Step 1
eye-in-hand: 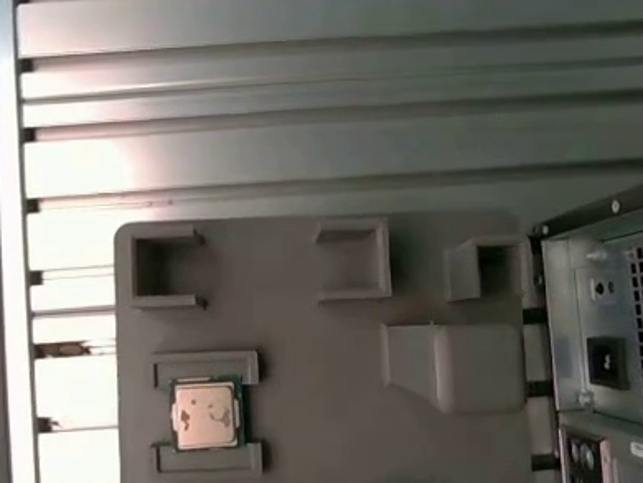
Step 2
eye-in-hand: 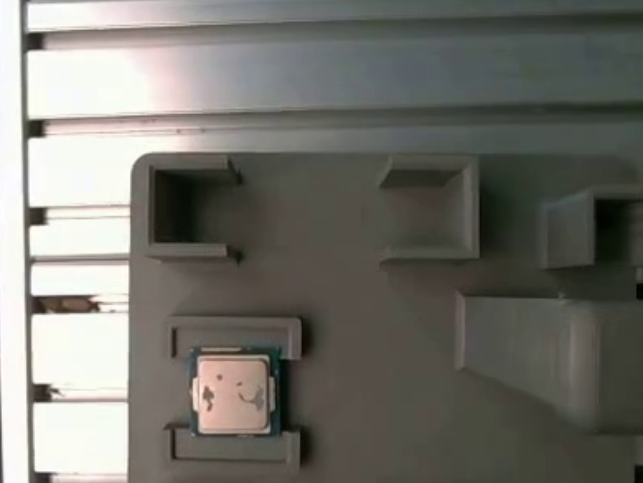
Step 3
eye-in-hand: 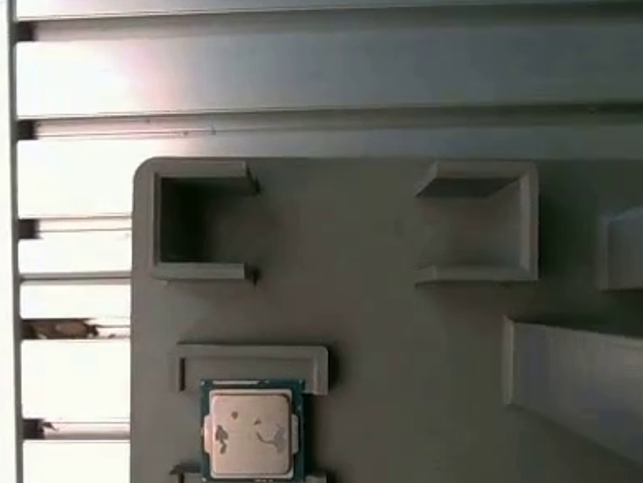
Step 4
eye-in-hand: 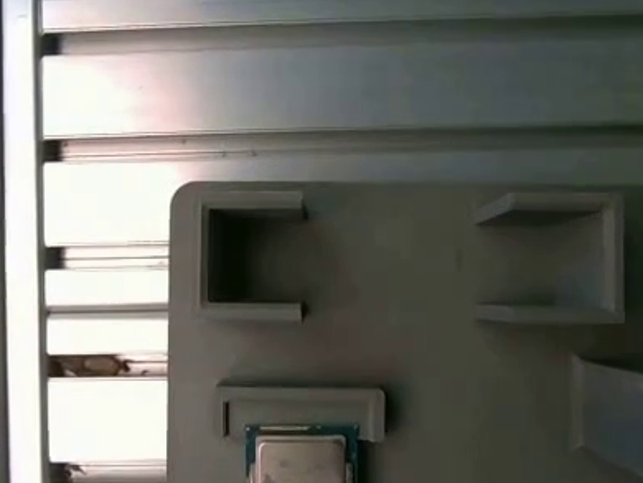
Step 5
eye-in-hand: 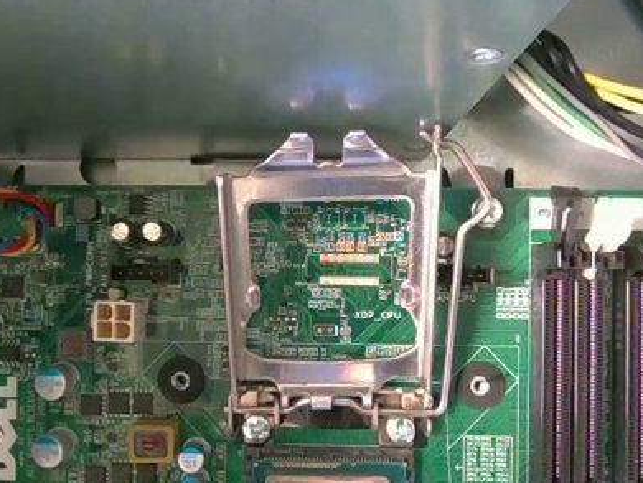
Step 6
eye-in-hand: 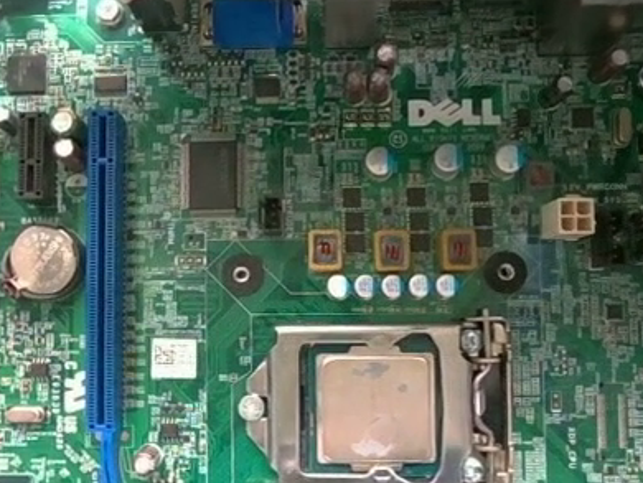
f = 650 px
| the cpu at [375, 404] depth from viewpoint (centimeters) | 17.6 |
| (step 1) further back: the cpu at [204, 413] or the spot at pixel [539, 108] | spot at pixel [539, 108] |
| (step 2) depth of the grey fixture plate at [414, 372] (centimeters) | 28.0 |
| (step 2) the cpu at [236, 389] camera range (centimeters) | 26.4 |
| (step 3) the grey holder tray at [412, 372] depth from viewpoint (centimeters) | 24.7 |
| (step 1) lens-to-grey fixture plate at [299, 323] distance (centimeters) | 34.7 |
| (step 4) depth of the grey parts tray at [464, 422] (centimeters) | 22.8 |
